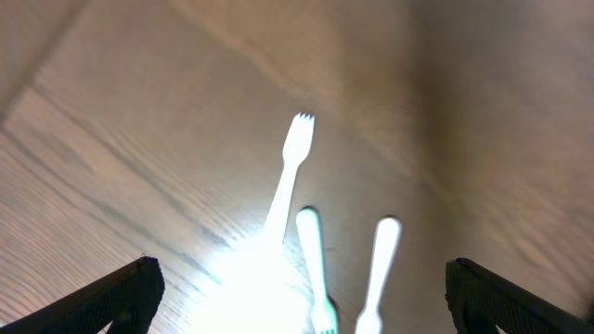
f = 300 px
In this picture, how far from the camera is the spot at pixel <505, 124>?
Estimated at 0.335 metres.
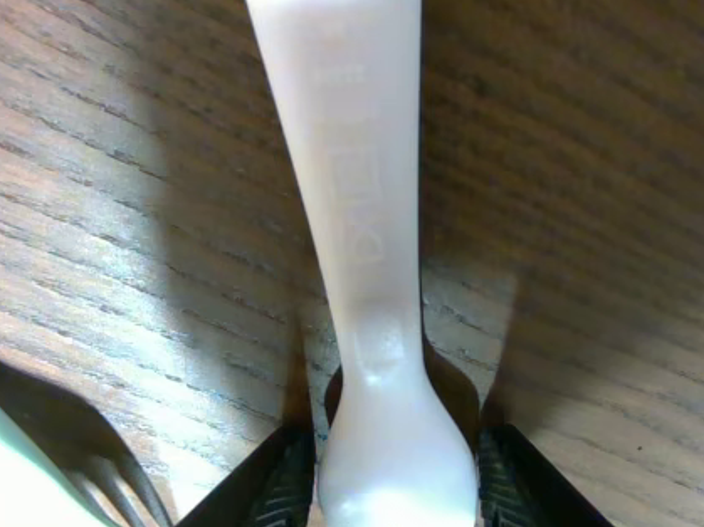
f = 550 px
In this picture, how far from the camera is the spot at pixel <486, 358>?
Estimated at 0.086 metres.
